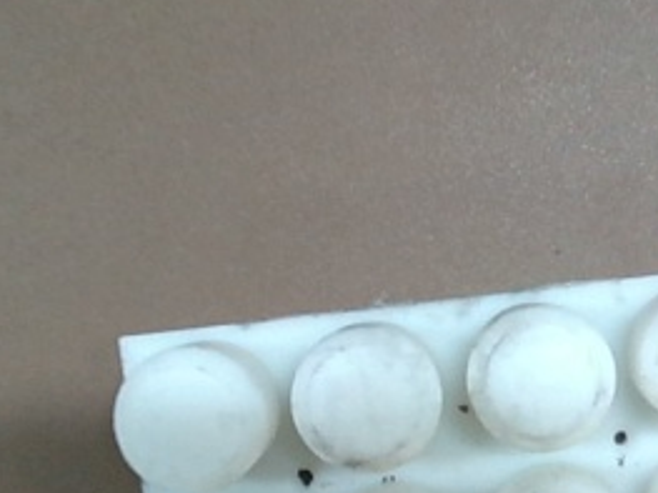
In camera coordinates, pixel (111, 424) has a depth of 0.203 metres.
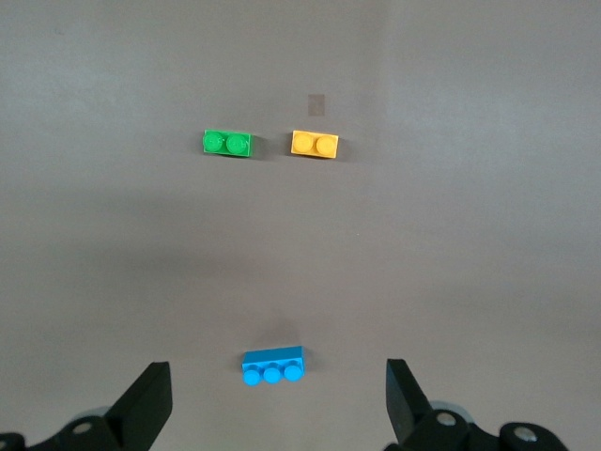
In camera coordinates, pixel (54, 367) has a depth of 0.608 metres.
